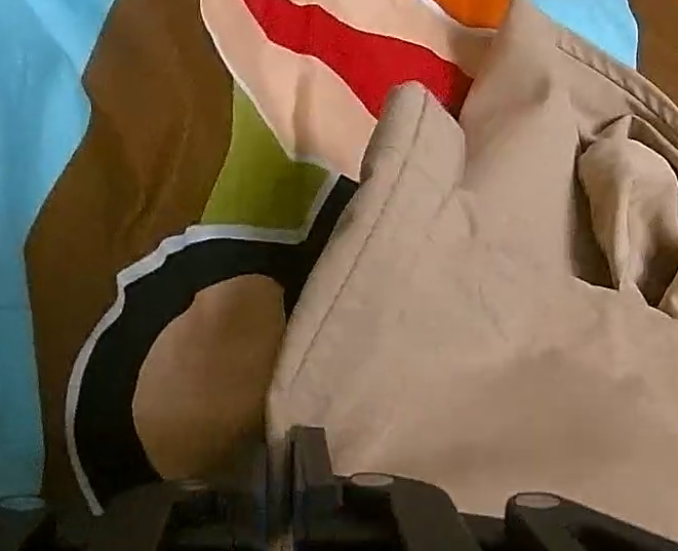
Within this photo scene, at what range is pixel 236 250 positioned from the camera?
0.785ft

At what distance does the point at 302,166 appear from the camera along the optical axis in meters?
0.271

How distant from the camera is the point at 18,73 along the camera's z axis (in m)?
0.165

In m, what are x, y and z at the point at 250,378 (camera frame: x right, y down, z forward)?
(-0.026, 0.030, 0.223)

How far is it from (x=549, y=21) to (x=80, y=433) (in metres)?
0.277

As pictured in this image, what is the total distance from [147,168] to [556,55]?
0.684 feet

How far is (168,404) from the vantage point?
0.666ft

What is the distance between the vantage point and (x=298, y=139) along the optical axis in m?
0.277

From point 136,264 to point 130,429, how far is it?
0.148 ft

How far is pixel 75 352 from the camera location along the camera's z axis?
0.183 meters

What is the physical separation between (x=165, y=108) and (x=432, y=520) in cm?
15.9

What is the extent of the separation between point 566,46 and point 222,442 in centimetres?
24.9

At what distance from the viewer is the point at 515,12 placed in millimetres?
331

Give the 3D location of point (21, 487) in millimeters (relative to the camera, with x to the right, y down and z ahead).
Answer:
(-63, 43, 140)

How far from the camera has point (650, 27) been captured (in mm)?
421

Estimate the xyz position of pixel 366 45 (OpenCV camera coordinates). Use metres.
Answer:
(0.013, -0.098, 0.319)

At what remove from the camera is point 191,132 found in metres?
0.226
